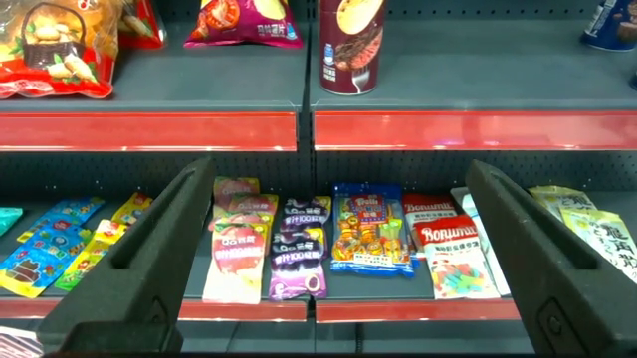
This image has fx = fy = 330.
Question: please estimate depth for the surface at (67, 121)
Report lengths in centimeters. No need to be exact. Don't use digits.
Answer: thirty-four centimetres

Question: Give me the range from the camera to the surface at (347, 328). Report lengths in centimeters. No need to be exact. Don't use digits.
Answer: ninety-eight centimetres

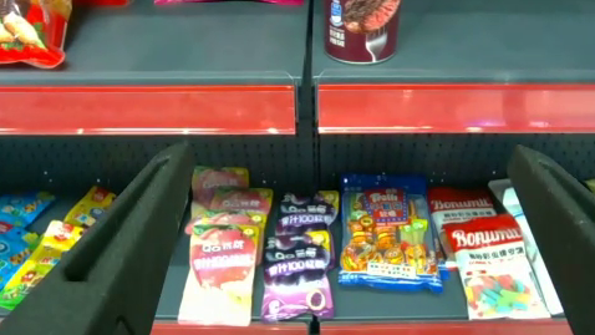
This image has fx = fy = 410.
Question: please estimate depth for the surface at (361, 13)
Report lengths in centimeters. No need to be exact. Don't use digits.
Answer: thirty-two centimetres

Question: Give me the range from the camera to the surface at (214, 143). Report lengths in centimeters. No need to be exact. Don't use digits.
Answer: seventy-six centimetres

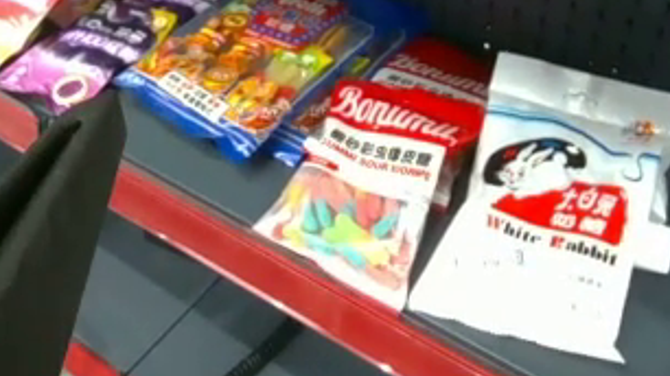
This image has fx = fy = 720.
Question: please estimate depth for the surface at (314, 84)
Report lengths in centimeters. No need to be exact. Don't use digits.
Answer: sixty-two centimetres

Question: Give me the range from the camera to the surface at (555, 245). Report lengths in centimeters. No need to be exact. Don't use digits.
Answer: forty-nine centimetres

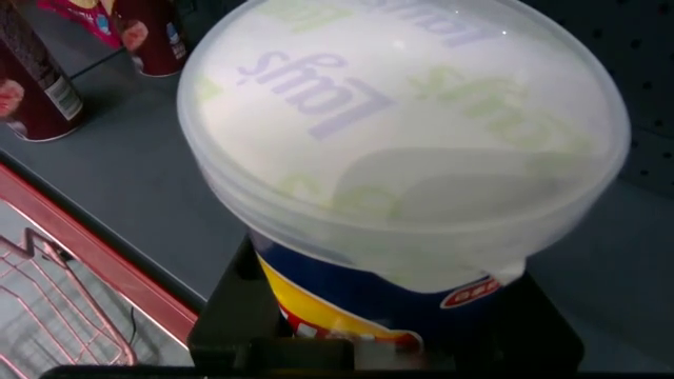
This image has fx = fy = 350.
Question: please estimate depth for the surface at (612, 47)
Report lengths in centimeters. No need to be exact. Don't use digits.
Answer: twenty-six centimetres

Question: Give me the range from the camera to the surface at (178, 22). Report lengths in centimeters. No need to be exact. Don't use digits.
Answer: thirty-six centimetres

